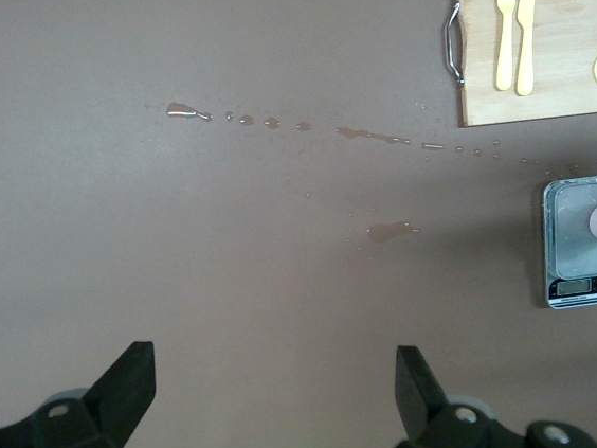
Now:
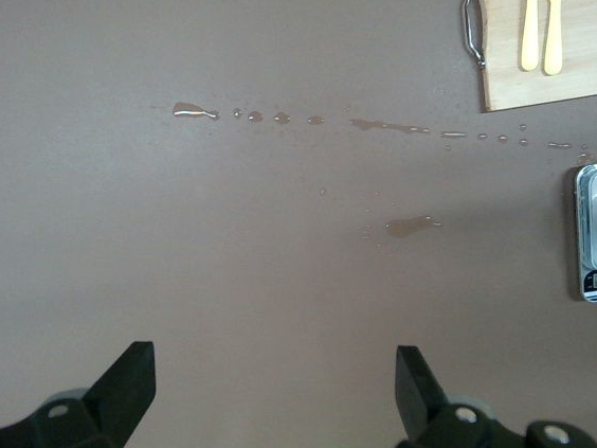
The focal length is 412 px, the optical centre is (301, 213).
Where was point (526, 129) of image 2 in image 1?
[500, 145]
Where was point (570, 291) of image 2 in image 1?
[536, 298]
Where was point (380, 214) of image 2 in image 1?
[362, 219]
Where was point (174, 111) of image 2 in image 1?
[167, 111]
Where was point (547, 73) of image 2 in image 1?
[520, 94]
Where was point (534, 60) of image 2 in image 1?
[507, 81]
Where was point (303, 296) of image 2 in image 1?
[285, 295]
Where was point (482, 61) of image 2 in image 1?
[461, 80]
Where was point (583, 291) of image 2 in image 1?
[548, 298]
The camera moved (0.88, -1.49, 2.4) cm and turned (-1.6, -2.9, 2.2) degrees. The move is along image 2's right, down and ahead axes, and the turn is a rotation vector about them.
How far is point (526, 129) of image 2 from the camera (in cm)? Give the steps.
Match in image 1: (500, 145)
Lens distortion: small
Corrected for the turn = (500, 145) rotated by (1.6, 2.9, -2.2) degrees = (524, 123)
Parallax in y = 123 − 129 = -6 px, too small to triangulate
Depth ≈ 57.8 cm
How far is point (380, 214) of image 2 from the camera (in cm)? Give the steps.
Match in image 1: (362, 219)
Lens distortion: small
Corrected for the turn = (362, 219) rotated by (1.6, 2.9, -2.2) degrees = (383, 205)
Parallax in y = 205 − 214 = -9 px, too small to triangulate
Depth ≈ 59.7 cm
